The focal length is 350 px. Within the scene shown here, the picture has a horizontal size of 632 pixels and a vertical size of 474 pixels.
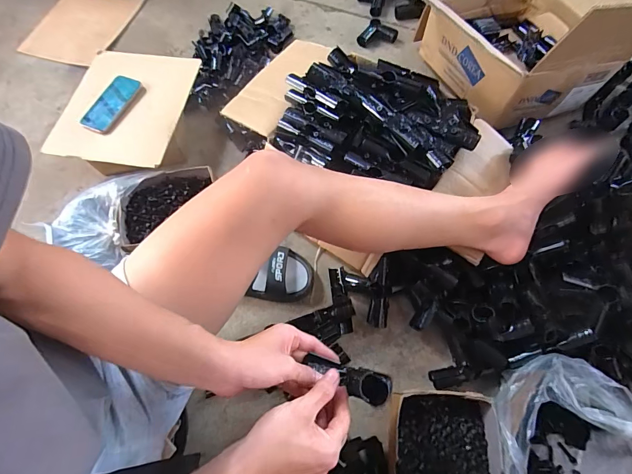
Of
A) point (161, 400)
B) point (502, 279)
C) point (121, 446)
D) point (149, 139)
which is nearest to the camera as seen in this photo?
point (121, 446)

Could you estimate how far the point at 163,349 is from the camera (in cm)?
35.6

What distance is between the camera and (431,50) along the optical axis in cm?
84.6

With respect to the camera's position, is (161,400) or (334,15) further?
(334,15)

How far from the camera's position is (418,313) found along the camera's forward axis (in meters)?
0.621

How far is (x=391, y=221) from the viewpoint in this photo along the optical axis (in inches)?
20.54

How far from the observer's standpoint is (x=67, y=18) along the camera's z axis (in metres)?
1.083

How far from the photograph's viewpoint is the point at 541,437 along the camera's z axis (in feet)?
1.880

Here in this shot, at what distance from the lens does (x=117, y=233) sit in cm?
66.1

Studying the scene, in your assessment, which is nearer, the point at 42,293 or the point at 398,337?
the point at 42,293

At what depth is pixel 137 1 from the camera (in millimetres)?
1111

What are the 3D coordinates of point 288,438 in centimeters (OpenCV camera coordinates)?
(-2.7, 19.6, 33.9)

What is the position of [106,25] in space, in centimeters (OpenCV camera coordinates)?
(-65.3, -66.2, 109.2)

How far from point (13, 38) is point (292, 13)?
2.848 feet

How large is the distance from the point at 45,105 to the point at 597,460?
4.667 ft

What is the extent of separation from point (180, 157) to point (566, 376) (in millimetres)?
833

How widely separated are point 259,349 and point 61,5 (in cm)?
133.2

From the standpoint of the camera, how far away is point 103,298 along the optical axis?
35.5 cm

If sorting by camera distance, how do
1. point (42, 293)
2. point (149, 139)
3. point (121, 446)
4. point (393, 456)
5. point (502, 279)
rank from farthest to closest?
1. point (149, 139)
2. point (502, 279)
3. point (393, 456)
4. point (121, 446)
5. point (42, 293)

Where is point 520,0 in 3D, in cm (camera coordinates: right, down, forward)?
(50.3, -58.0, 84.9)

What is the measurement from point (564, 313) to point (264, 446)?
0.511m

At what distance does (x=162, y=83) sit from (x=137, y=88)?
56 millimetres

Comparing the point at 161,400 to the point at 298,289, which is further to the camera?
the point at 298,289
